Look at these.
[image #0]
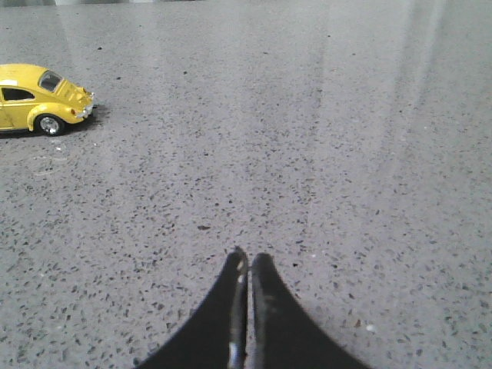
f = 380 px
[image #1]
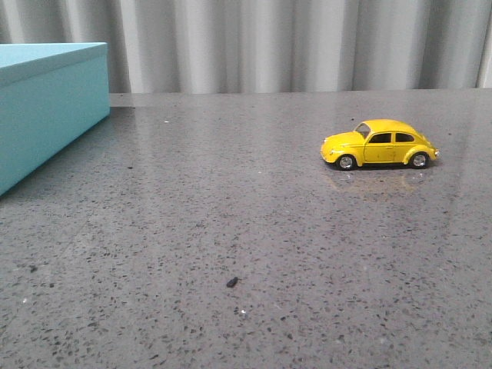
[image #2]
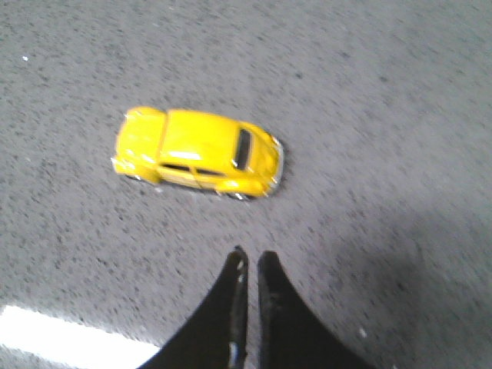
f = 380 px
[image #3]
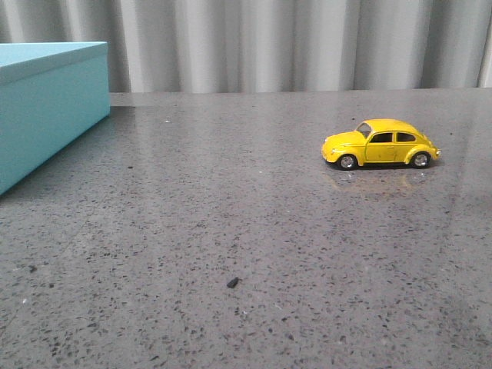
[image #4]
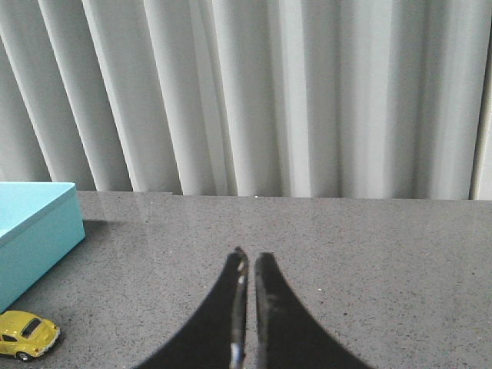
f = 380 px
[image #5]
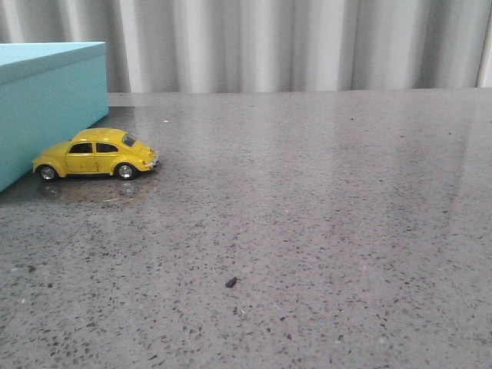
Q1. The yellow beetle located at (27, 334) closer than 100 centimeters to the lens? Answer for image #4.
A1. yes

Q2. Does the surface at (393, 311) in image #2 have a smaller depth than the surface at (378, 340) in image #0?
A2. no

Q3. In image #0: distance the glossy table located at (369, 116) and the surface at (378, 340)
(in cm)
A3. around 17.8 centimeters

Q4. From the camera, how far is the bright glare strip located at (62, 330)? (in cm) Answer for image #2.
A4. around 23.1 centimeters

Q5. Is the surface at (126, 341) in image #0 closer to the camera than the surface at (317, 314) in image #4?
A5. yes

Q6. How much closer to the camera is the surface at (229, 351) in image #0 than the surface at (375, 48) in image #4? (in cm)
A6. 52.1 centimeters

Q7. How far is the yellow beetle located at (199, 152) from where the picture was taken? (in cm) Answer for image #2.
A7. around 22.3 centimeters

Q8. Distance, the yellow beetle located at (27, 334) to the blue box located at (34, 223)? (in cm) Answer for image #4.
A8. around 18.3 centimeters

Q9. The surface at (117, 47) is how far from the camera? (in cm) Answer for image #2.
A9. around 29.8 centimeters

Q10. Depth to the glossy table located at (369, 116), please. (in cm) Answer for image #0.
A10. around 27.9 centimeters

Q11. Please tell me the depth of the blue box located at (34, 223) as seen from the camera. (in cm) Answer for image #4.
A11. around 57.0 centimeters

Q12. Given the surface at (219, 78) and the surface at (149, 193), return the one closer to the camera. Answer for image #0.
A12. the surface at (149, 193)

